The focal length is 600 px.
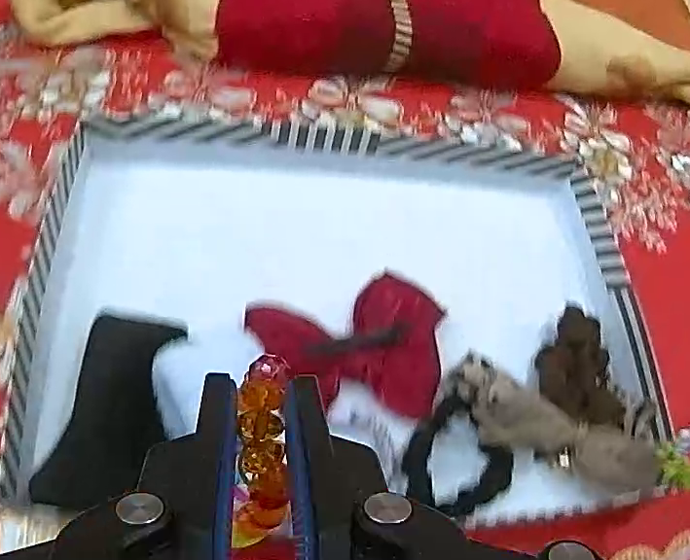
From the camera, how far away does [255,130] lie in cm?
34.3

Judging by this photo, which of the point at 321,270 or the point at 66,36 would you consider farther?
the point at 66,36

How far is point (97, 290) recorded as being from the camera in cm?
29.7

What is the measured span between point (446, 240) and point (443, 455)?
0.441 feet

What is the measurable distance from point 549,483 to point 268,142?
25.1 centimetres

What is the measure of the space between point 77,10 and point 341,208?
0.26m

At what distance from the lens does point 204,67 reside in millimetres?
410

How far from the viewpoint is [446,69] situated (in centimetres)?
43.6

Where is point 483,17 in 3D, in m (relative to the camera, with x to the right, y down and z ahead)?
(0.114, -0.202, 0.431)

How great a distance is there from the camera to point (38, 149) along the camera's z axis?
342 mm

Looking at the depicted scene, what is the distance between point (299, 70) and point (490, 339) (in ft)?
0.77

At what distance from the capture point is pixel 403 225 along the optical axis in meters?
0.36

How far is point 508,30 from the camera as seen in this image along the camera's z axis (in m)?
0.43

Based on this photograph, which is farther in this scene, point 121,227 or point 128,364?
point 121,227

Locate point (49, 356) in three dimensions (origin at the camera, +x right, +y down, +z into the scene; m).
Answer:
(-0.145, 0.039, 0.270)

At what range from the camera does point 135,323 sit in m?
0.27

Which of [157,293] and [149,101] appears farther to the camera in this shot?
[149,101]

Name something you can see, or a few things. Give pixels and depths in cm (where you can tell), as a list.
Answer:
- black hair tie (459, 464)
- red bow (367, 342): 29.5 cm
- orange beaded bracelet (262, 444)
